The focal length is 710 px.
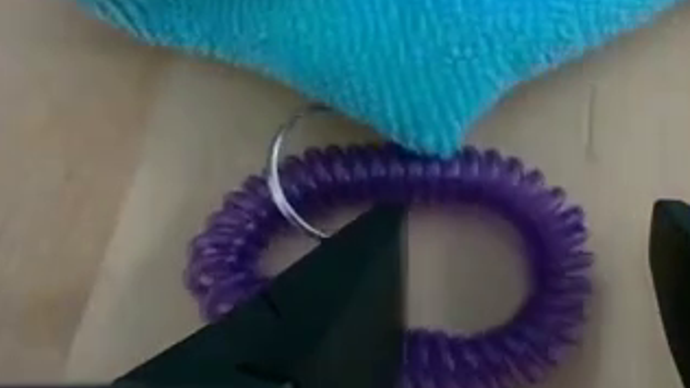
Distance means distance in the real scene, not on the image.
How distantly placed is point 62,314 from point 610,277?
8.2 centimetres

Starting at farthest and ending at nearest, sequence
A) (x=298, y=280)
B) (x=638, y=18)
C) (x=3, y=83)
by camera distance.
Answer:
(x=3, y=83) → (x=638, y=18) → (x=298, y=280)

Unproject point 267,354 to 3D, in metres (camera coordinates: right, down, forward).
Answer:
(-0.006, 0.014, 0.066)

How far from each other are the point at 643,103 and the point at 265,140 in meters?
0.065

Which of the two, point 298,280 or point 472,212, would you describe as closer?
point 298,280

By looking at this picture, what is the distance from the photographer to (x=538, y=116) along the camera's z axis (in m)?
0.117

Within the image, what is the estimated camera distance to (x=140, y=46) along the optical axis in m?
0.131

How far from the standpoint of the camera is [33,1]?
0.449ft

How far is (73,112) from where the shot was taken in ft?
0.417

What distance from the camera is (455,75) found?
10.3 cm

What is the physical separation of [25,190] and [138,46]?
1.17 inches

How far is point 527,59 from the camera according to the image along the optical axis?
105 millimetres

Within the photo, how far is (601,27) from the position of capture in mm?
107

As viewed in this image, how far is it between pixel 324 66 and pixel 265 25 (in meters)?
0.011

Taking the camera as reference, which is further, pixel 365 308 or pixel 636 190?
pixel 636 190

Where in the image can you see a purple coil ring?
[549,251]

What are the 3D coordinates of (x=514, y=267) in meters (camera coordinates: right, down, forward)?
(0.026, 0.011, 0.108)

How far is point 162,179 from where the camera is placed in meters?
0.121
